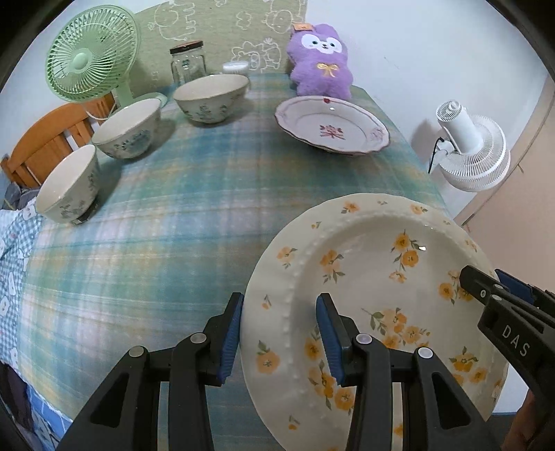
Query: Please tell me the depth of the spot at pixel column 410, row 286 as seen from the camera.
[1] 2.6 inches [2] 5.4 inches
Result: [2] 5.4 inches
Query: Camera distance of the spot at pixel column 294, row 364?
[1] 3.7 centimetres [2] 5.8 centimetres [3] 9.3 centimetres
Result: [3] 9.3 centimetres
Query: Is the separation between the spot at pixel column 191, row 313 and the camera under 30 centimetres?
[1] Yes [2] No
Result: [1] Yes
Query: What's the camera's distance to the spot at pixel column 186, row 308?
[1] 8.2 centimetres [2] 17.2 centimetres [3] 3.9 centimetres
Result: [2] 17.2 centimetres
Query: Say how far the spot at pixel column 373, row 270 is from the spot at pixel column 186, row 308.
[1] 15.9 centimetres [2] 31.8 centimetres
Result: [1] 15.9 centimetres
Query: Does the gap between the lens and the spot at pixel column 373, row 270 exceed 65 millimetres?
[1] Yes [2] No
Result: [1] Yes
